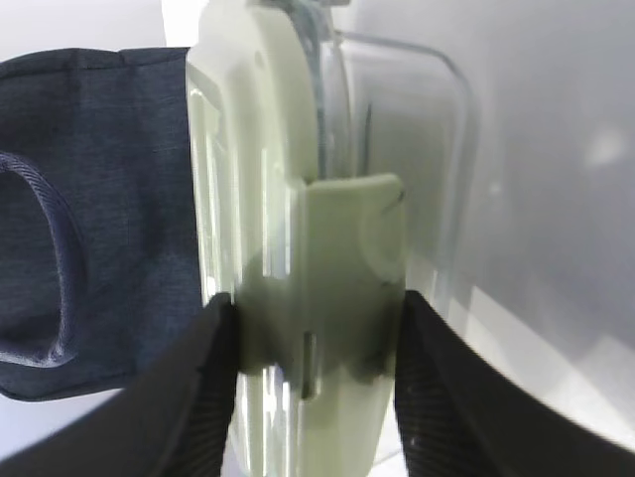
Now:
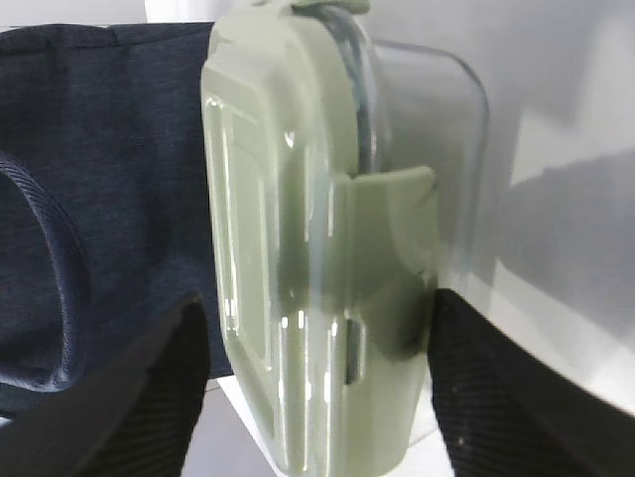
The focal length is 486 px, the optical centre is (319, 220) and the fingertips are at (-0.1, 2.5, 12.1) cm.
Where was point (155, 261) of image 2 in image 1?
[150, 257]
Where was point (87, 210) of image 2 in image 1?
[91, 209]
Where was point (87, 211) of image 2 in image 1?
[91, 210]
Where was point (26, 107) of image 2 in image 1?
[42, 119]
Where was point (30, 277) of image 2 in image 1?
[38, 268]
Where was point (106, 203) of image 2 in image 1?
[108, 203]
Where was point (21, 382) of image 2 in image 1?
[23, 358]
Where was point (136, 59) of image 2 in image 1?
[140, 78]
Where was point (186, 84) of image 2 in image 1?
[182, 100]
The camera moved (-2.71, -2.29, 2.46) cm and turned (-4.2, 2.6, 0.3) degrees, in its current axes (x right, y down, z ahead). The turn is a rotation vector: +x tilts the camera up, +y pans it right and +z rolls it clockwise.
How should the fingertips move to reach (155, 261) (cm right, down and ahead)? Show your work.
In image 1: (150, 257)
Lens distortion: small
Corrected for the turn = (150, 257) rotated by (4.2, -2.6, -0.3) degrees = (126, 223)
Parallax in y = 223 − 261 = -38 px
Pixels from centre = 223 − 220 = 3 px
Depth = (focal length × move down − pixels from centre × move ahead) ÷ parallax = (486 × (-2.29) − 3 × 2.46) ÷ (-38) = (-1112.94 − 7.38) ÷ (-38) = -1120.32 ÷ (-38) = 29.5 cm
Right of the camera = (x − centre x) × depth ÷ focal length = (155 − 319) × 29.5 ÷ 486 = -10.0 cm
Down from the camera = (y − centre y) × depth ÷ focal length = (261 − 220) × 29.5 ÷ 486 = 2.5 cm
From the fingertips = (right, down, depth) − fingertips = (-10.0, 2.5, 29.5) − (-0.1, 2.5, 12.1) = (-9.9, 0.0, 17.4) cm
Would closing now pinch that exact spot? no
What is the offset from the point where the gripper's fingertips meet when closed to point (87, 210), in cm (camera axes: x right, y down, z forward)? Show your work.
In image 1: (91, 209)
Lens distortion: small
Corrected for the turn = (91, 209) rotated by (4.2, -2.6, -0.3) degrees = (62, 174)
Parallax in y = 174 − 210 = -36 px
Pixels from centre = 174 − 220 = -46 px
Depth = (focal length × move down − pixels from centre × move ahead) ÷ parallax = (486 × (-2.29) − (-46) × 2.46) ÷ (-36) = (-1112.94 − (-113.16)) ÷ (-36) = -999.78 ÷ (-36) = 27.8 cm
Right of the camera = (x − centre x) × depth ÷ focal length = (87 − 319) × 27.8 ÷ 486 = -13.3 cm
Down from the camera = (y − centre y) × depth ÷ focal length = (210 − 220) × 27.8 ÷ 486 = -0.6 cm
From the fingertips = (right, down, depth) − fingertips = (-13.3, -0.6, 27.8) − (-0.1, 2.5, 12.1) = (-13.2, -3.1, 15.7) cm
Would closing now pinch that exact spot? no
